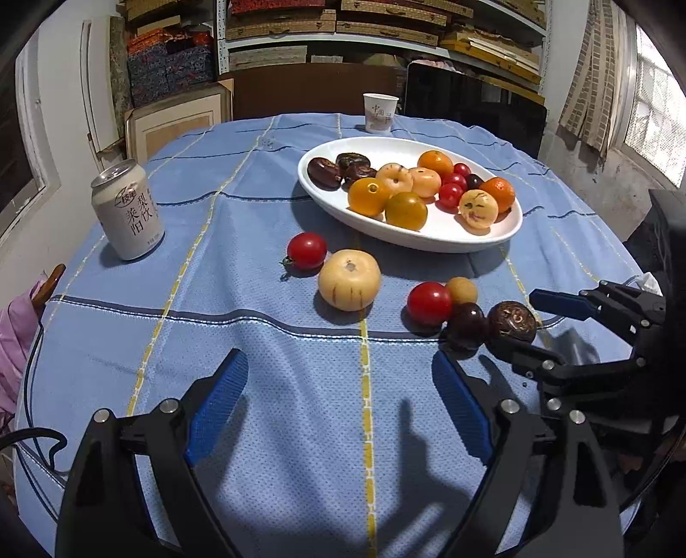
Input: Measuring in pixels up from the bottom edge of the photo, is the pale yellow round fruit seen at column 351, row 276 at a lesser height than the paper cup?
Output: yes
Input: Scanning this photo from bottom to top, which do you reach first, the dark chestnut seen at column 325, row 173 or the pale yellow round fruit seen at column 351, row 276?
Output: the pale yellow round fruit
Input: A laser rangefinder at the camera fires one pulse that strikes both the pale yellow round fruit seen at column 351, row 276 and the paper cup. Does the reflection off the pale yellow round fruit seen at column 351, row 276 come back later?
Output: no
